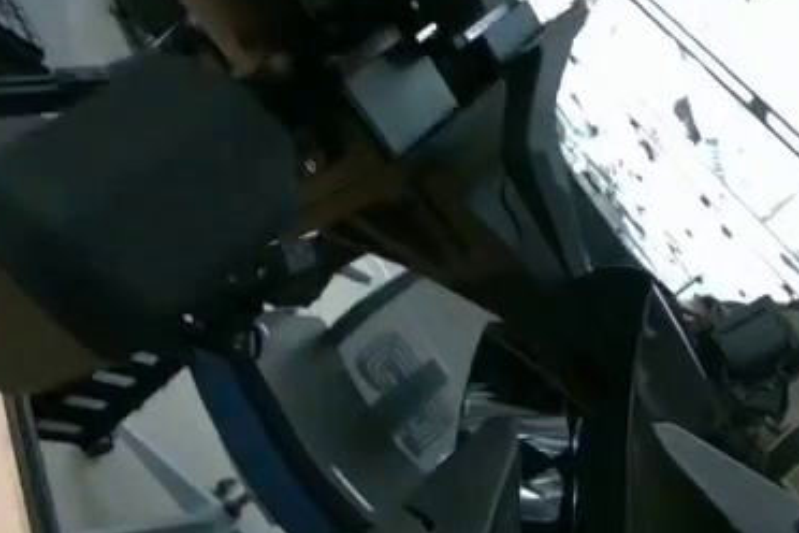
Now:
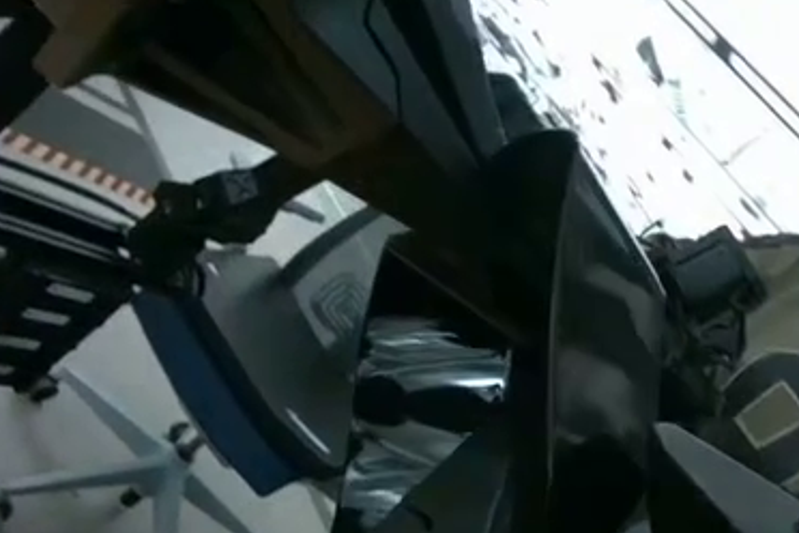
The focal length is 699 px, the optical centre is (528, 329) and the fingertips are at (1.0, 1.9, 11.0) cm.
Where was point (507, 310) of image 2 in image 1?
[584, 389]
